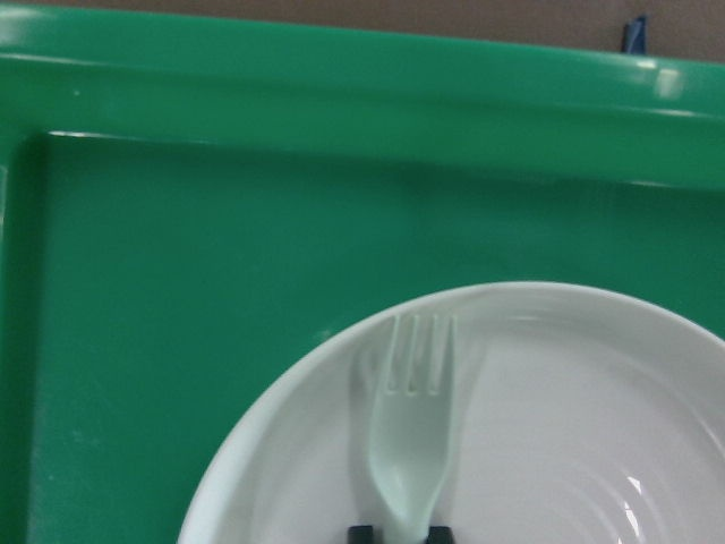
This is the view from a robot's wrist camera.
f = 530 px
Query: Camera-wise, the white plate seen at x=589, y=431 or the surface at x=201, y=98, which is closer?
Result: surface at x=201, y=98
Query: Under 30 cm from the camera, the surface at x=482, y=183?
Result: yes
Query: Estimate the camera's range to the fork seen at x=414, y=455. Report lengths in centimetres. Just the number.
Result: 15.0
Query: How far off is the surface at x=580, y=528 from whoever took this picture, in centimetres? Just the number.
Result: 15.2
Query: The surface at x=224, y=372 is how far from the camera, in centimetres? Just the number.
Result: 15.7
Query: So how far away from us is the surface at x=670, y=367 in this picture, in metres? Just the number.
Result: 0.151
